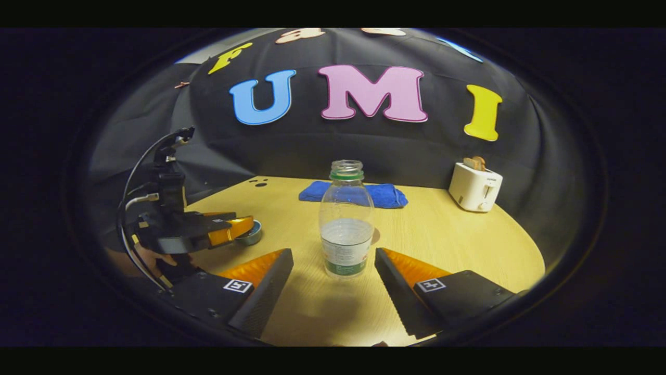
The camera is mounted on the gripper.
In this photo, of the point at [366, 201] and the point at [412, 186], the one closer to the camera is the point at [366, 201].
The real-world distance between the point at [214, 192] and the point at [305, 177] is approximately 0.52m.
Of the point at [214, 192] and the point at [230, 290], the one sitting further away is the point at [214, 192].
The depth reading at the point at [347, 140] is 0.60m.
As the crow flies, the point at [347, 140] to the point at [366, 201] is 0.47m.
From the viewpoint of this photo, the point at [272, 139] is 0.64m away.
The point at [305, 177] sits 0.77m from the camera.
